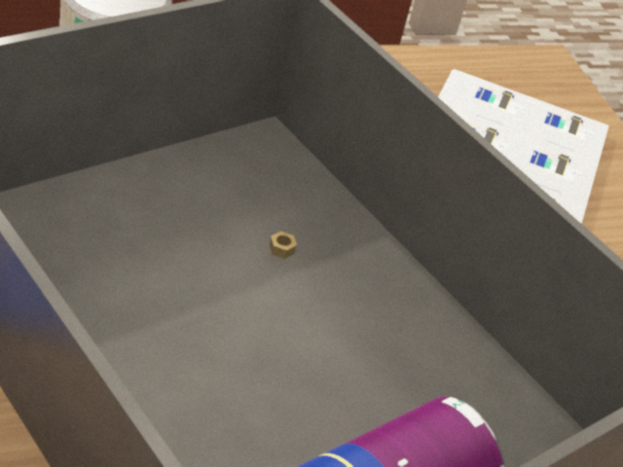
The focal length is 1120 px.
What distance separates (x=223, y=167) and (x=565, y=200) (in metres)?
0.261

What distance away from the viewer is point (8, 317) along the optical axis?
591 millimetres

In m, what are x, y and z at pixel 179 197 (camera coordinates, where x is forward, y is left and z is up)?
(0.783, 0.092, 0.025)

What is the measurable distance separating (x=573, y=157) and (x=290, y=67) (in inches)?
9.56

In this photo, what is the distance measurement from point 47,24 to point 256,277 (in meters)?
0.641

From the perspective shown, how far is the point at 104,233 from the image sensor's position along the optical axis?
2.436ft

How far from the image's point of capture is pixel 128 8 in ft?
2.462

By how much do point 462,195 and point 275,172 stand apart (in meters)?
0.161

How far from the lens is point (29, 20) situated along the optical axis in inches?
49.30

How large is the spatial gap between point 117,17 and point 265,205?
166 millimetres

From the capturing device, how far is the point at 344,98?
795mm

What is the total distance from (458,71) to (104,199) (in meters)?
0.350

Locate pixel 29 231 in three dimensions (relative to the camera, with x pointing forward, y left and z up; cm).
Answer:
(73.2, 18.3, 0.2)

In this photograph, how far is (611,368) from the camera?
0.658m

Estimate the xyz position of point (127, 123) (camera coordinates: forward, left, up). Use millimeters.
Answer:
(782, 128, 77)

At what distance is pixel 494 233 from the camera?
70.7 cm

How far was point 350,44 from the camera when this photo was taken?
0.771 metres

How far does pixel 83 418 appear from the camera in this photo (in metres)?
0.542
